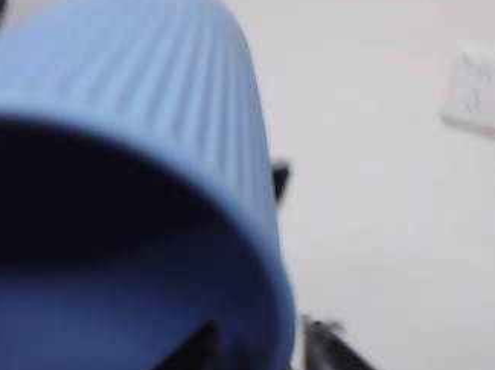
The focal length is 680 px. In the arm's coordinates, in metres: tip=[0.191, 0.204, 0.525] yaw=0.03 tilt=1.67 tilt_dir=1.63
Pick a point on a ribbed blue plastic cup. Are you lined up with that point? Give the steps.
Ribbed blue plastic cup: at (3, 239)
Spot straight below the gripper: (273, 340)
Offset right in the picture ≈ -0.064 m
Offset up in the picture ≈ 0.033 m
Picture right, in the arm's axes = (cos(yaw), sin(yaw)) = (cos(0.03), sin(0.03)) = (1.000, 0.030)
Picture up, in the arm's axes = (-sin(yaw), cos(yaw)) = (-0.030, 1.000)
Move = offset right × picture right + offset up × picture up = -0.064 × (1.000, 0.030) + 0.033 × (-0.030, 1.000) = (-0.065, 0.031) m
Target = tip + move = (0.191, 0.204) + (-0.065, 0.031) = (0.126, 0.235) m
Length of the move = √((-0.065)² + 0.031²) = 0.072 m
Lined up (within 0.02 m)? 0.072 ≥ 0.02, so no
